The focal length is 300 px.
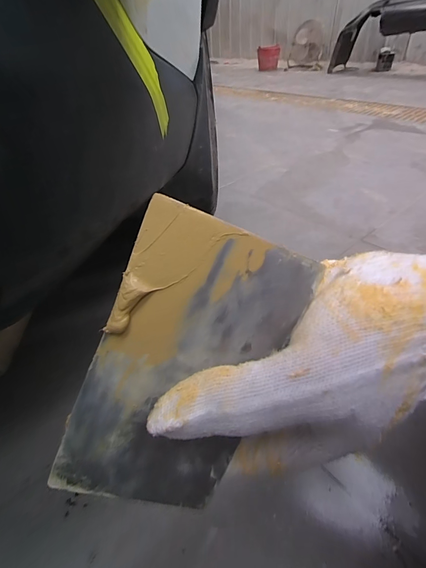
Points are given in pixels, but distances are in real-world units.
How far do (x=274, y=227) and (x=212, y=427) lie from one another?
87.2 centimetres

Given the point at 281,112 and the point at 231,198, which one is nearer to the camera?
the point at 231,198

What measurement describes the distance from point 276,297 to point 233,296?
0.058 ft

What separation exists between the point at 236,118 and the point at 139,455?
214.1cm

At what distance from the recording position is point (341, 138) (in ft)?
5.148

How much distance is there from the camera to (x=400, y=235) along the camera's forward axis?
0.857 m

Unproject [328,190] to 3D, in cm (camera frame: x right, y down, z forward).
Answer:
(43.2, -35.2, 111.7)

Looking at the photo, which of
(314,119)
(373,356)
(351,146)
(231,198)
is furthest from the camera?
(314,119)

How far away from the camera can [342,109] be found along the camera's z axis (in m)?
2.000

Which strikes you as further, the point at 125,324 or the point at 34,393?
the point at 34,393

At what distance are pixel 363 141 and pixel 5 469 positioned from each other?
5.966 feet

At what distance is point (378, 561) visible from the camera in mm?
414

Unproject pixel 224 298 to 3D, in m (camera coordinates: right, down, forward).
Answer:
(0.005, 0.006, 0.121)

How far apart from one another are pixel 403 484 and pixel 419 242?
626mm

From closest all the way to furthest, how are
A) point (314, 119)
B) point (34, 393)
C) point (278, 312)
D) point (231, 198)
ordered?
point (278, 312), point (34, 393), point (231, 198), point (314, 119)

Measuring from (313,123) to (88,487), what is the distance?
2081 millimetres

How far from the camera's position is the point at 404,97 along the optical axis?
205.1 centimetres

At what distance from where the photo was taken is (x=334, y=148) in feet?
4.677

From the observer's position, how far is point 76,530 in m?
0.388

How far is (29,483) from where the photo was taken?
1.459ft

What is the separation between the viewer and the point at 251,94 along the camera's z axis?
247.6 cm

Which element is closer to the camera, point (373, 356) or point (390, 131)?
point (373, 356)

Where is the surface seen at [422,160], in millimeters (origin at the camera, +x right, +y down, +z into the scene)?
(904, -534, 1286)
